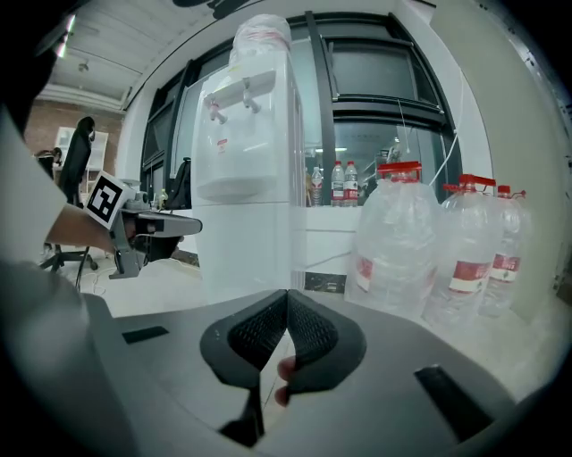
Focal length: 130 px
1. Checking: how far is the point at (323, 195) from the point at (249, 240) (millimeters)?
588 millimeters
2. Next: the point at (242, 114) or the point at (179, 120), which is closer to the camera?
the point at (242, 114)
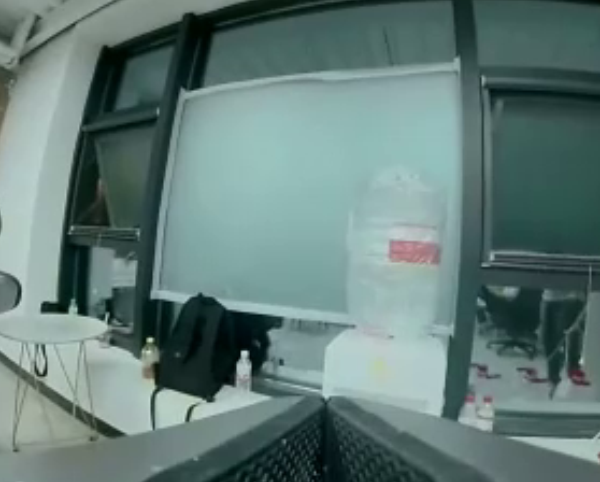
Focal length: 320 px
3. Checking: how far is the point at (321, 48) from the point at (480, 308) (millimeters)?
1575 millimeters
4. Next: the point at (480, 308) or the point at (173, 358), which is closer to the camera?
the point at (480, 308)
